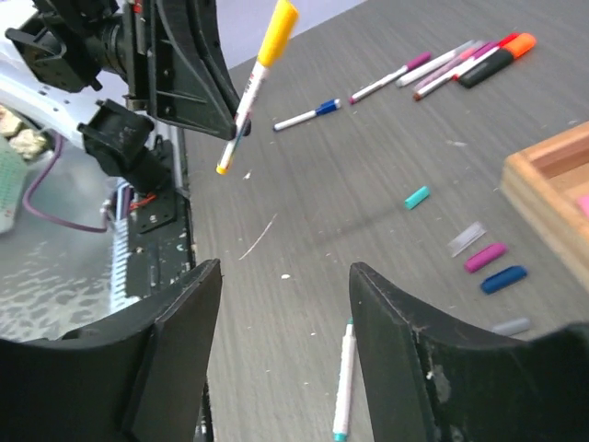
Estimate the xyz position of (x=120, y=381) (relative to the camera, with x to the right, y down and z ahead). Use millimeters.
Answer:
(-29, 27, 61)

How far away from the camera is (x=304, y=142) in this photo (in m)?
0.55

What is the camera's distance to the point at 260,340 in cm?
40.2

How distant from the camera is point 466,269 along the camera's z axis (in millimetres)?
366

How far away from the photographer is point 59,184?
0.74 meters

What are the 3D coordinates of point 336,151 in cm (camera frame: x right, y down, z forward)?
(6.7, -10.5, 51.7)

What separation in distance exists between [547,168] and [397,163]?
0.534 feet

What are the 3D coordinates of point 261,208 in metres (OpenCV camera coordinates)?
(-0.039, -0.023, 0.508)

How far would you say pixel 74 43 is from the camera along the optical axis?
1.130 ft

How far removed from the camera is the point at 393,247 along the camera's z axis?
0.41m

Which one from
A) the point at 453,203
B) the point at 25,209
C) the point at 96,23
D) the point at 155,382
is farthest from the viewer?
the point at 25,209

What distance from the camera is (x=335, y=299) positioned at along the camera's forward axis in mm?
398

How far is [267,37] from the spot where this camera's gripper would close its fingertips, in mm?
173

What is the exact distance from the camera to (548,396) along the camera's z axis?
0.131 feet

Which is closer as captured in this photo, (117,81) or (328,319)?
(328,319)

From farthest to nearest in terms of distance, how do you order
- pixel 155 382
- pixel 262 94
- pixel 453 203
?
pixel 262 94
pixel 453 203
pixel 155 382

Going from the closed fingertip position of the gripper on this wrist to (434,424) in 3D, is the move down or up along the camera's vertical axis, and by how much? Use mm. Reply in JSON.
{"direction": "down", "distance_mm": 20}

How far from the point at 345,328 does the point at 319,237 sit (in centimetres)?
11.9

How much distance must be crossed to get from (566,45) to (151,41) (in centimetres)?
52.3

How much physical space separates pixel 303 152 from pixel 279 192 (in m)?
0.08

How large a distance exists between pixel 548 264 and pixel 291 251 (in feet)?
0.88

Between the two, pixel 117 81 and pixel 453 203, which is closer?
pixel 453 203

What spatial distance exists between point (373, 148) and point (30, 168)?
767mm

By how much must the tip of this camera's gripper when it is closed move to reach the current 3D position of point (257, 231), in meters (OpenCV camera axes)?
(-0.041, -0.009, 0.339)

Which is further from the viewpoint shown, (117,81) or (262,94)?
(117,81)

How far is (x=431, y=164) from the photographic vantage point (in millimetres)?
449

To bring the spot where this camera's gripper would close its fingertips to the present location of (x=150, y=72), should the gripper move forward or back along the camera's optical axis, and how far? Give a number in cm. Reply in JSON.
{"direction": "forward", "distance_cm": 14.8}
